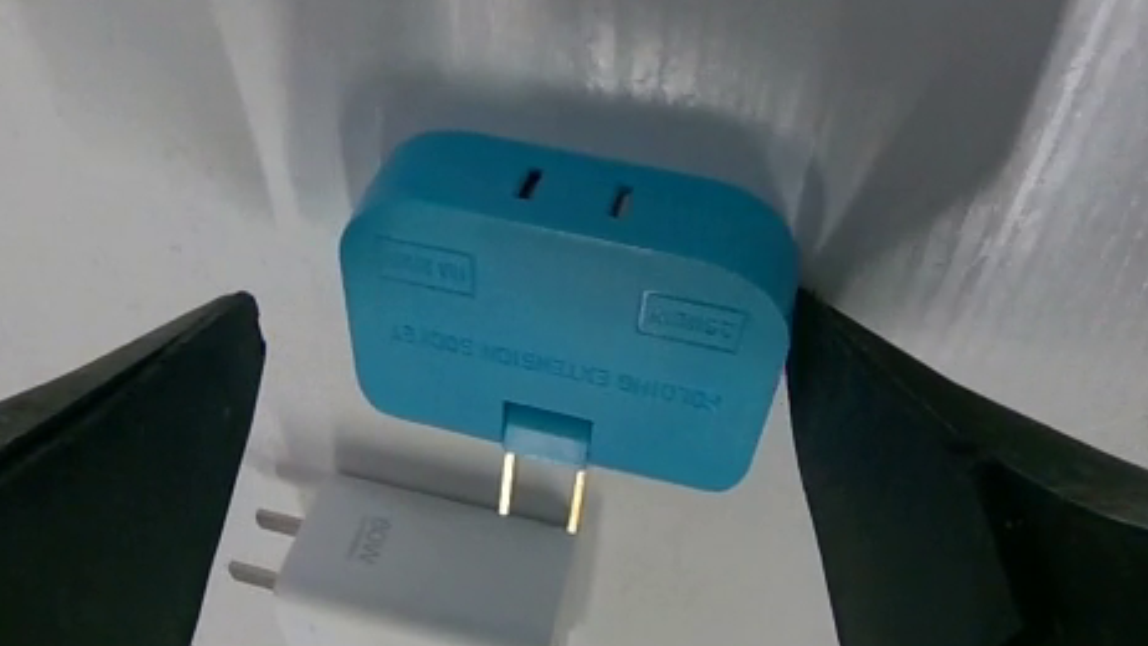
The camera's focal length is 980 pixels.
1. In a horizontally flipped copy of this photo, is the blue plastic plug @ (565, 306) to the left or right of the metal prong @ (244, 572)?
Left.
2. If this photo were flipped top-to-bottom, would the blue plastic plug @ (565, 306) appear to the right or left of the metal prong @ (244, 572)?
Right.
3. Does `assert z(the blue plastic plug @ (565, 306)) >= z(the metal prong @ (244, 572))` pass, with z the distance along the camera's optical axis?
No.
